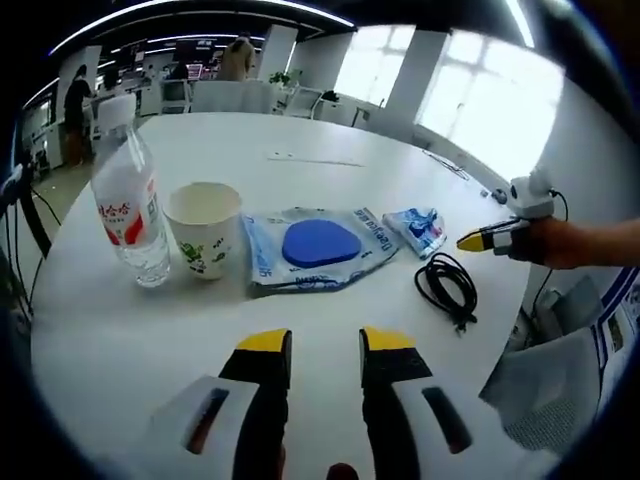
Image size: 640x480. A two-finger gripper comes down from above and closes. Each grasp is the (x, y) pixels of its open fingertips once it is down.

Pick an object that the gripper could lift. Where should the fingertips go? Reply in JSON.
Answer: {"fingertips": [[454, 290], [480, 311]]}

